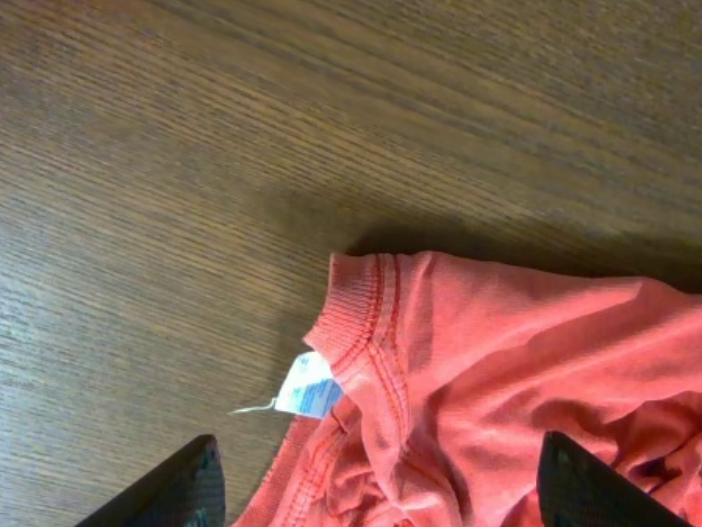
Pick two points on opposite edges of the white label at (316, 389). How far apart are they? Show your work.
Real span ≈ 2.2 cm
Edges: (286, 376), (336, 399)
Span in pixels = √((336 − 286)² + (399 − 376)²) = 55 px
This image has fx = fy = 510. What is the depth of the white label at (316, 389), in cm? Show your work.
Depth = focal length × real span ÷ span in pixels = 510 × 2.2 ÷ 55 = 20.4 cm
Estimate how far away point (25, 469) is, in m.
0.200
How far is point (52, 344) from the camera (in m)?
0.188
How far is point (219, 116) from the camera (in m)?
0.173
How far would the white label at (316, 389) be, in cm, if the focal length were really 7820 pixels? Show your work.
Depth = focal length × real span ÷ span in pixels = 7820 × 2.2 ÷ 55 = 312.8 cm
